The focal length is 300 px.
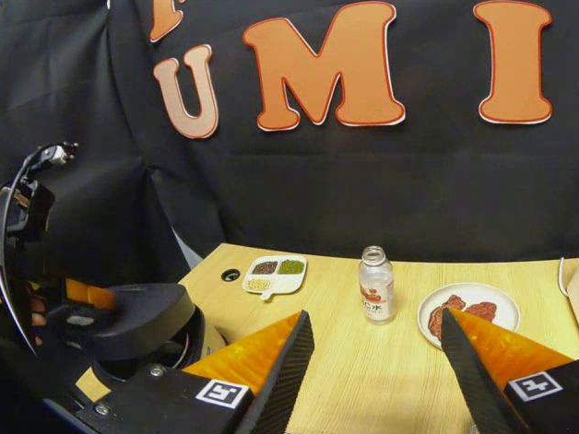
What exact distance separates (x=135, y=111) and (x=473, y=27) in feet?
3.555

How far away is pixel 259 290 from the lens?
714 mm

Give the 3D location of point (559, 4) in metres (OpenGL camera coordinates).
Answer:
(0.498, 0.482, -0.240)

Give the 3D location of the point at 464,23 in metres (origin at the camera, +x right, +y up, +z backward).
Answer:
(0.314, 0.428, -0.382)

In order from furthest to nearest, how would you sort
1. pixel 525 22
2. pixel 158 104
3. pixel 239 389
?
pixel 158 104
pixel 525 22
pixel 239 389

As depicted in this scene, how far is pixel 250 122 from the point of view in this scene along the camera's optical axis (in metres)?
0.727

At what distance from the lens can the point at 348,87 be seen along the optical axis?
57.0cm

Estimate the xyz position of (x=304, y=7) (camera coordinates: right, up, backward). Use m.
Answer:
(-0.003, 0.516, -0.504)

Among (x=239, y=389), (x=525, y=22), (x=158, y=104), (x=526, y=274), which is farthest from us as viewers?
(x=158, y=104)

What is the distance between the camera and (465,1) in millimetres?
352

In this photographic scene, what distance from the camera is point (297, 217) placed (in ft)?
2.730

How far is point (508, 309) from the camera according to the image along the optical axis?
1.445ft

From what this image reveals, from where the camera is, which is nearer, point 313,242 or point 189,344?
point 189,344

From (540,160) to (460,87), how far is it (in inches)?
10.22

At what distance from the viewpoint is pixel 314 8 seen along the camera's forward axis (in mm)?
497

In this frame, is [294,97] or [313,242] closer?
[294,97]

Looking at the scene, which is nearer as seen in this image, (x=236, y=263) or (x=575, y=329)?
(x=575, y=329)

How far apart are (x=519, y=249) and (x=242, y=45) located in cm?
91.8

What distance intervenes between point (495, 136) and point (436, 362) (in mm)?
524

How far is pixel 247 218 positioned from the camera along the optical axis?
927mm

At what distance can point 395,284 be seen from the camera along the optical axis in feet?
2.098

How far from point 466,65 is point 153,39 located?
915 mm

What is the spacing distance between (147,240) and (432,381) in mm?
1038
